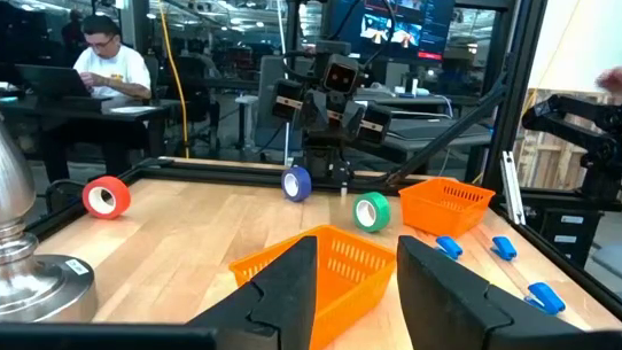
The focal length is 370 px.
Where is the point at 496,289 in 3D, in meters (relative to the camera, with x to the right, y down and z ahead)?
(0.036, 0.022, 0.070)

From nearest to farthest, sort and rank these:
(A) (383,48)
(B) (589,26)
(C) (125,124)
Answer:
1. (A) (383,48)
2. (C) (125,124)
3. (B) (589,26)

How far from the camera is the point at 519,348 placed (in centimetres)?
4.9

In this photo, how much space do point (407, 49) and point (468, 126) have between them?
766 millimetres

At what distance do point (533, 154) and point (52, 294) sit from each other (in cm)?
368.8

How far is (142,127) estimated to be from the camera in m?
2.254

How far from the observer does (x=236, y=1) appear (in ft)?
10.973

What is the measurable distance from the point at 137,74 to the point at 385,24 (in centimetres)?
193.0

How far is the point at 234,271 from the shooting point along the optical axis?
35.8 centimetres

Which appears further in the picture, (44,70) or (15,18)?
(15,18)

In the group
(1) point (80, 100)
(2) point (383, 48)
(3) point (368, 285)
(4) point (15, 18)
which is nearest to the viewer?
(3) point (368, 285)

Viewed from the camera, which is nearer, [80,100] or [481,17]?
[80,100]

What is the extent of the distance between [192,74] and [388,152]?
2862 millimetres

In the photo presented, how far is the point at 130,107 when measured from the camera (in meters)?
2.191

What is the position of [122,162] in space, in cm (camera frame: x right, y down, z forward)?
(-118.9, -7.8, 236.8)

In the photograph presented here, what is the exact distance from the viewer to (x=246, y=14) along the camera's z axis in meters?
3.366

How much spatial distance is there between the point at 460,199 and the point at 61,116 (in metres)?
2.181

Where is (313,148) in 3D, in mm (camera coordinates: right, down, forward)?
(6, -52, 740)

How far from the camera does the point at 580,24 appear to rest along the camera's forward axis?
2.707 meters

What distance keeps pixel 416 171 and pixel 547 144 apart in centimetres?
294.6

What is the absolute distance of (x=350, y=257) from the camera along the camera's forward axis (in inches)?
17.16

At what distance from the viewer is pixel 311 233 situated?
0.443m

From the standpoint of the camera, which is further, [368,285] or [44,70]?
[44,70]
